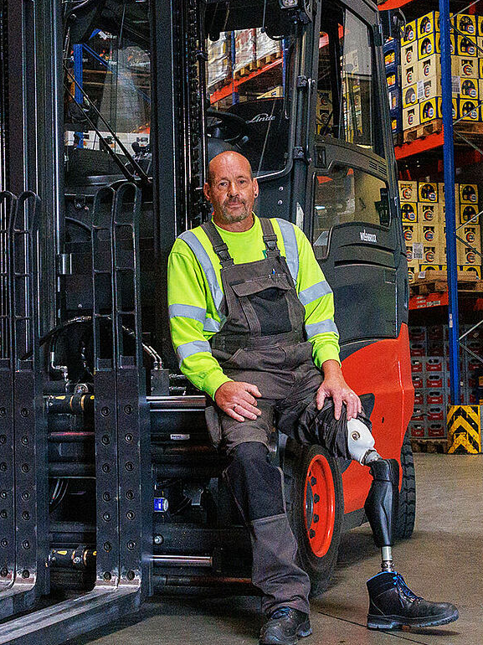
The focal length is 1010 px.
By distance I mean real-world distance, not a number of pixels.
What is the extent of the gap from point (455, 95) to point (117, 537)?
896 centimetres

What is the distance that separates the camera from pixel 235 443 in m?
3.26

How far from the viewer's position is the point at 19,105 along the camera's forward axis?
4.01 metres

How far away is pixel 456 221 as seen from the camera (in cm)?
1176

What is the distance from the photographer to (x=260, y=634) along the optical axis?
10.5 ft

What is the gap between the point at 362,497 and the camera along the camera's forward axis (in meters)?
4.73

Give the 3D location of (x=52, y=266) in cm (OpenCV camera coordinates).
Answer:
(-75, -22, 401)

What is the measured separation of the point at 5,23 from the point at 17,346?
54.8 inches

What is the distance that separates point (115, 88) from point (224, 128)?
2.00 ft

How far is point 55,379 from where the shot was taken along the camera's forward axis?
388cm

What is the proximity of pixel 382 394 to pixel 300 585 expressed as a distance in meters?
1.67

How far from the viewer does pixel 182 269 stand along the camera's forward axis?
3.56m

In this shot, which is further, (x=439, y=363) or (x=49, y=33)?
(x=439, y=363)

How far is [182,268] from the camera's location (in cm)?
357

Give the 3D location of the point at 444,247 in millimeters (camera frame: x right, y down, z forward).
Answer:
(2272, -840, 11386)

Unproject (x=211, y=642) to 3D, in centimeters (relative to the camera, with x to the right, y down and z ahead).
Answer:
(-10, 105, 329)

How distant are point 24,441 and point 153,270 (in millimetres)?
962

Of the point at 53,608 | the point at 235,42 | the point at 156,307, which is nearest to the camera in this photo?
the point at 53,608

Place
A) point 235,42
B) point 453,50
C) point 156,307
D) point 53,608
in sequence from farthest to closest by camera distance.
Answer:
point 453,50 → point 235,42 → point 156,307 → point 53,608

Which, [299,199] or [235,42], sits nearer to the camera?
[299,199]

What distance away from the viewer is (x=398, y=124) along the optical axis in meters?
11.8

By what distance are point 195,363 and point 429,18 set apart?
8.87m

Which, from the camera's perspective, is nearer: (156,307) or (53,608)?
(53,608)
